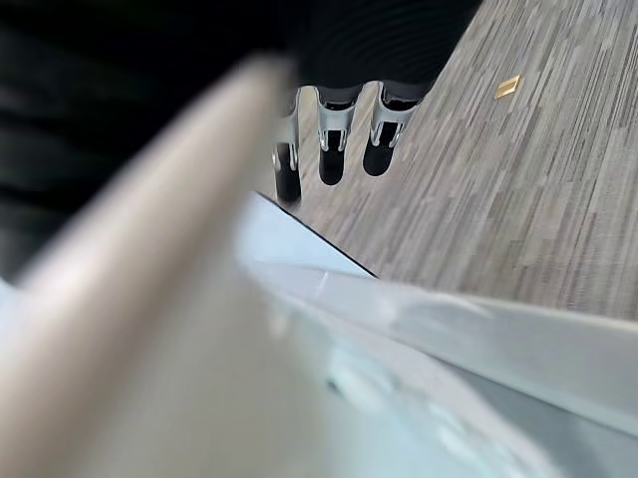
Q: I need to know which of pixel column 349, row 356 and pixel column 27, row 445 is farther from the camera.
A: pixel column 349, row 356
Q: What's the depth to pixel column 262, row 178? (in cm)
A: about 8.0 centimetres
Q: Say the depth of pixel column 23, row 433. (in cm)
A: about 9.0 centimetres
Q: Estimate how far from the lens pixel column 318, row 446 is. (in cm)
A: about 17.9 centimetres
